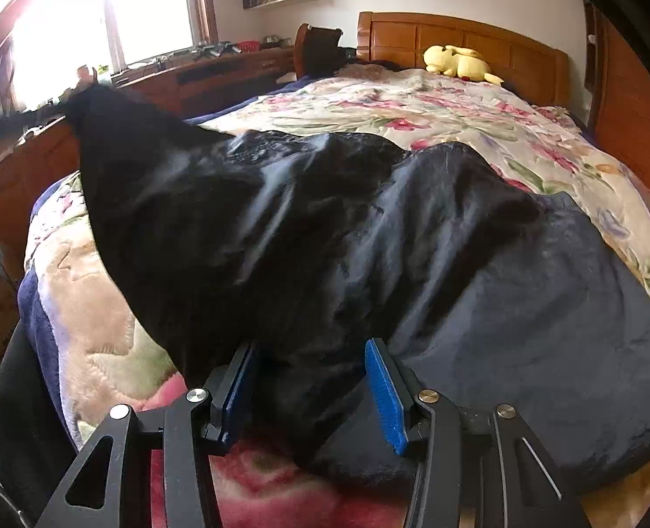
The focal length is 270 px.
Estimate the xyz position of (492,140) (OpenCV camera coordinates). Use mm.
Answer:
(339, -252, 433)

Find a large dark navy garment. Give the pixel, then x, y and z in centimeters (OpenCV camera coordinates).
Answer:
(403, 250), at (4.4, -0.8, 14.8)

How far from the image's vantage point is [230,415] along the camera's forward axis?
67 millimetres

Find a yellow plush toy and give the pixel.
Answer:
(460, 63)

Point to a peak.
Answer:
[91,105]

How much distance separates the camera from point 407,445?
0.197 feet

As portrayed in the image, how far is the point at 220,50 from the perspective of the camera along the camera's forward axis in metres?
1.21

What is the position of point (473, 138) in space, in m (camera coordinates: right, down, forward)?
(0.284, -0.241, 0.425)

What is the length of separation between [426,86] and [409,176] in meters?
1.18

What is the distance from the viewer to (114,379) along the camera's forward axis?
0.357 ft

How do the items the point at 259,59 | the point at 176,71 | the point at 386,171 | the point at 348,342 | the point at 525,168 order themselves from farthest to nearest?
the point at 259,59 → the point at 176,71 → the point at 525,168 → the point at 386,171 → the point at 348,342

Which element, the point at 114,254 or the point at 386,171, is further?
the point at 386,171

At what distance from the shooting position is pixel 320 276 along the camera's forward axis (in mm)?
138

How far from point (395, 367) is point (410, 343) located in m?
0.03

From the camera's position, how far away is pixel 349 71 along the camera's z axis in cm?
124.7

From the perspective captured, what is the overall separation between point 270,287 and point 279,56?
194.7cm

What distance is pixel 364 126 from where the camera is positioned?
0.48m

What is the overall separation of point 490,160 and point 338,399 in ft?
1.43

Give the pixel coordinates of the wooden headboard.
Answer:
[469,30]

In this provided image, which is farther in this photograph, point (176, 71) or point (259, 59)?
point (259, 59)

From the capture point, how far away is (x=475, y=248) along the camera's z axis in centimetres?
14.8

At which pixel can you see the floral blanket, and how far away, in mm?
(425, 109), 636 mm

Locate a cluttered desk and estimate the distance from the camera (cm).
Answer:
(209, 72), 109.1 cm
